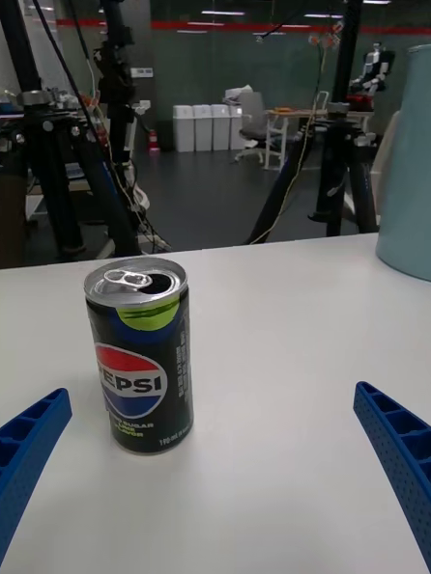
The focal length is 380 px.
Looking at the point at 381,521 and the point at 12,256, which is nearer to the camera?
the point at 381,521

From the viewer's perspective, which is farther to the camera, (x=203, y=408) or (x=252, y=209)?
(x=252, y=209)

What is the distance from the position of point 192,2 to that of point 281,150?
118.19 inches

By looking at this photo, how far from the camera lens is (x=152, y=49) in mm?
5823

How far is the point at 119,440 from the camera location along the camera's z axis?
0.729 feet

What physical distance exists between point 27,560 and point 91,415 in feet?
0.283

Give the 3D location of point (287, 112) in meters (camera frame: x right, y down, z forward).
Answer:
(0.844, -2.052, 4.434)

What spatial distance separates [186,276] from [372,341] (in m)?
0.195

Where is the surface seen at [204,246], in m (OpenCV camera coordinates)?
(-0.081, -0.296, 2.773)

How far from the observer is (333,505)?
189mm

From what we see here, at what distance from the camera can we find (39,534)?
0.588ft

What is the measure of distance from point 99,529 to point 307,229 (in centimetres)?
302.4

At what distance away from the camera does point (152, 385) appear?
0.195 m

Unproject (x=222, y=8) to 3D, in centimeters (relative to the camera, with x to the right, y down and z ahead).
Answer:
(11.5, -442.4, 596.7)

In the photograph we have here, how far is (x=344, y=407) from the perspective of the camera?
249 mm

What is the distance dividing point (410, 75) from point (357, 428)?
1.156 feet

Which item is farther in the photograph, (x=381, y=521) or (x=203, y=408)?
(x=203, y=408)

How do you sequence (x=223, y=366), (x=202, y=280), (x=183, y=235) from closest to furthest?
1. (x=223, y=366)
2. (x=202, y=280)
3. (x=183, y=235)

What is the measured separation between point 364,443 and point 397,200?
293 millimetres

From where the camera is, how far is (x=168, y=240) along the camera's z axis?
288.0cm

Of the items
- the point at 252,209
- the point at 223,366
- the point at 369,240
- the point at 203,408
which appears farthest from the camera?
the point at 252,209

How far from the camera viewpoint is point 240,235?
294.0 cm

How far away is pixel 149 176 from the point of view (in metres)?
4.951
